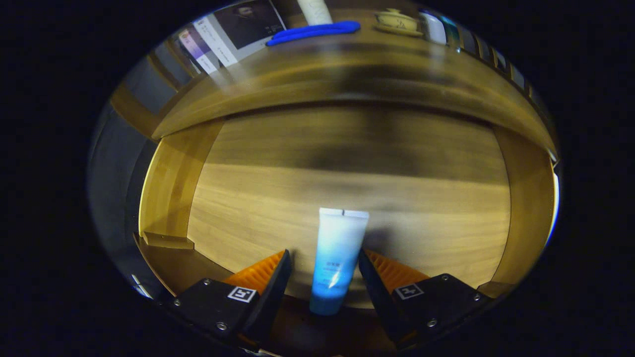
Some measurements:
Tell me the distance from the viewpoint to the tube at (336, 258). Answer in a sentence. Relative to the camera, the tube at (336, 258) sits at a depth of 110 mm.
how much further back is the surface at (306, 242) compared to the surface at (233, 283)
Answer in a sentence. The camera's distance to the surface at (306, 242) is greater than its distance to the surface at (233, 283) by 78 mm.
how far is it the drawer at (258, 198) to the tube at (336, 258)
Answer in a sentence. The estimated distance from the tube at (336, 258) to the drawer at (258, 198) is 123 mm.
